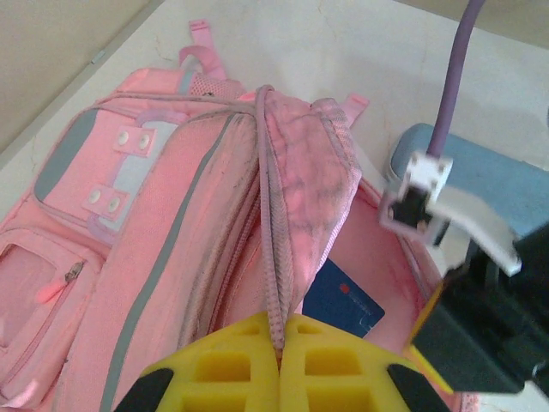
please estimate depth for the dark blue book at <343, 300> I'd estimate 261 millimetres.
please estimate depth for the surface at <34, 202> I'd estimate 327 millimetres.
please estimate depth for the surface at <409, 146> I'd estimate 347 millimetres.
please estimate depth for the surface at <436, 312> I'd estimate 185 millimetres.
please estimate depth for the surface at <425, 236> I'd estimate 189 millimetres.
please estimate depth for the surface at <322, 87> I'd estimate 424 millimetres.
